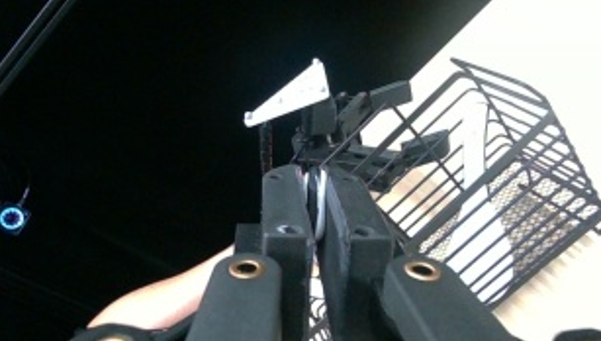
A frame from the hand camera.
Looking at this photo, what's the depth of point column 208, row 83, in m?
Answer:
1.065 m
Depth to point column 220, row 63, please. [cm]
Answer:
104.6 cm
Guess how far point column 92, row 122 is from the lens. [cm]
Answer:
102.4 cm
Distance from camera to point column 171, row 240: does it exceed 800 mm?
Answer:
yes
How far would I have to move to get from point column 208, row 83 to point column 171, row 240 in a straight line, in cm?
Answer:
55.6 cm
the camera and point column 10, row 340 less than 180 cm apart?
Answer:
yes
